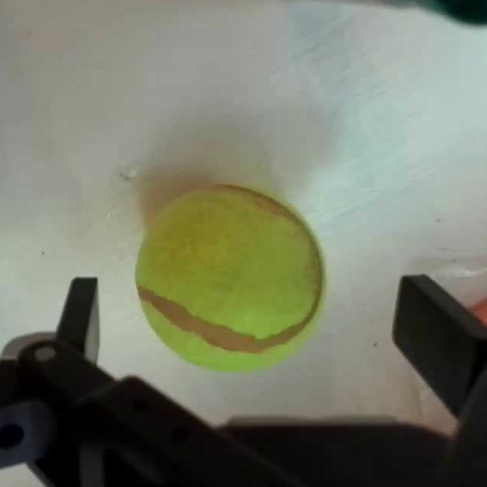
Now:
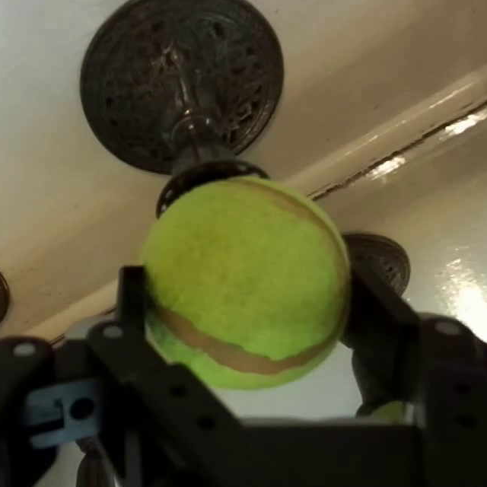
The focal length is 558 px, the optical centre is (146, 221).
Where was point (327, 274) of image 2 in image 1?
moved
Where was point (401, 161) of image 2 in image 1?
out of view
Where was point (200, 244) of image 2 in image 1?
moved
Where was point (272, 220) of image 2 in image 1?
moved
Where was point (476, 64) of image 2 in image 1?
out of view
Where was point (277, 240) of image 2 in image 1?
moved
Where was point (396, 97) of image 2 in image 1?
out of view
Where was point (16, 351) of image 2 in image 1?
on the gripper
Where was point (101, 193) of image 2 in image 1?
out of view
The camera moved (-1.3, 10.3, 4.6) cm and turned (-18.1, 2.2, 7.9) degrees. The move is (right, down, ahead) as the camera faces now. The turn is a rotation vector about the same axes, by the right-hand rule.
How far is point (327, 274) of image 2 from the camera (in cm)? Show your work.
Match in image 1: it moved, so can't triangulate
Depth ≈ 15.1 cm
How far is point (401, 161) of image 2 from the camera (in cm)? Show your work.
Match in image 1: out of view, so can't triangulate
Depth ≈ 29.2 cm
